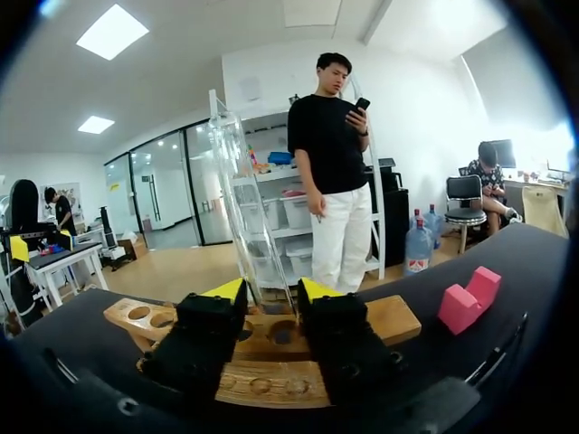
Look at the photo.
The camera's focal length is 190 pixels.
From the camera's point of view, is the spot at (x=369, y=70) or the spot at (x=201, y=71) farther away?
The spot at (x=201, y=71), by depth.
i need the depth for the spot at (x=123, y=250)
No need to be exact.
Roughly 2.6 meters from the viewpoint.
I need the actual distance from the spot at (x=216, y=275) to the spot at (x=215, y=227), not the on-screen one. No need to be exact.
I'd say 1.5 meters.
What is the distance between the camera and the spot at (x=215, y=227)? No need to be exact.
It's 3.4 meters away.
